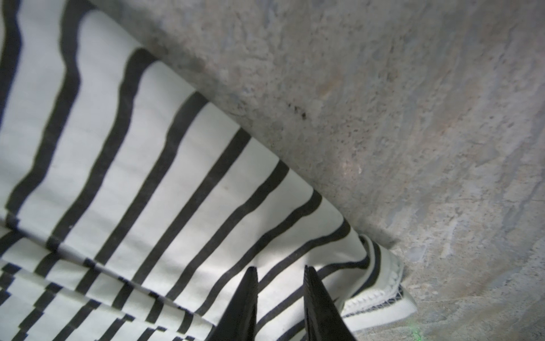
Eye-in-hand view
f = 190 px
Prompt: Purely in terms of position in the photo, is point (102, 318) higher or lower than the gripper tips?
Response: In the photo, point (102, 318) appears lower than the gripper tips.

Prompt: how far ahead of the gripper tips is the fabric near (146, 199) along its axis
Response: That'd be 6 mm.

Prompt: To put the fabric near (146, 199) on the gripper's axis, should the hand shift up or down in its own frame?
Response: Go up.

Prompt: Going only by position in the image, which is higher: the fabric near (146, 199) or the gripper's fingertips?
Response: The fabric near (146, 199) is higher in the image.

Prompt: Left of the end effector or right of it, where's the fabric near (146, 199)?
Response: Left, judging by the image.

